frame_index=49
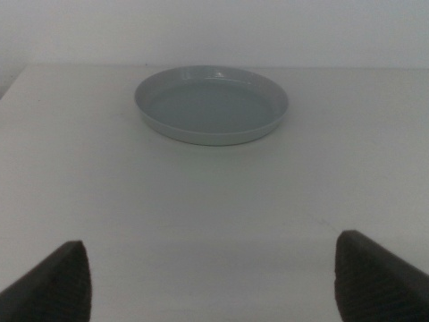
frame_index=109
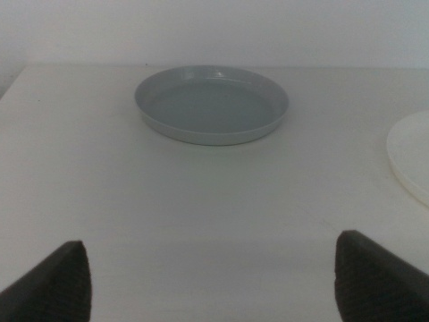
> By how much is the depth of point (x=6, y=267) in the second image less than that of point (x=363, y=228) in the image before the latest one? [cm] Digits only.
5.5
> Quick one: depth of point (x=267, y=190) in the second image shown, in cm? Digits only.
38.2
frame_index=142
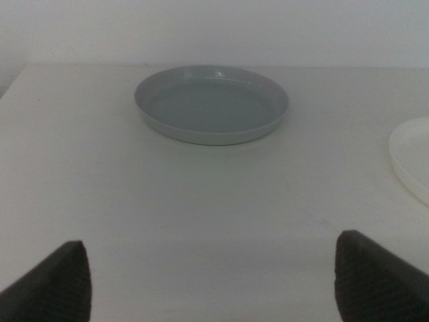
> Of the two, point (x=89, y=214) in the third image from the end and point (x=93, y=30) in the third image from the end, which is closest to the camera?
point (x=89, y=214) in the third image from the end
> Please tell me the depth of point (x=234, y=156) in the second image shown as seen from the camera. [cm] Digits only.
42.8
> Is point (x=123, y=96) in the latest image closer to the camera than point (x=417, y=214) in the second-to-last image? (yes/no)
No
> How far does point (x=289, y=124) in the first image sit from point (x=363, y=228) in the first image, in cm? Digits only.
18.0
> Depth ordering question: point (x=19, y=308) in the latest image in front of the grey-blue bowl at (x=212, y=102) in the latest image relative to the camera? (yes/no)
Yes
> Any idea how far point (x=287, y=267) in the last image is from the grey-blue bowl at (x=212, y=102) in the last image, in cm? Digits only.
27.8
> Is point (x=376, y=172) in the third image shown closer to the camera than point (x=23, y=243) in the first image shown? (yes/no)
No
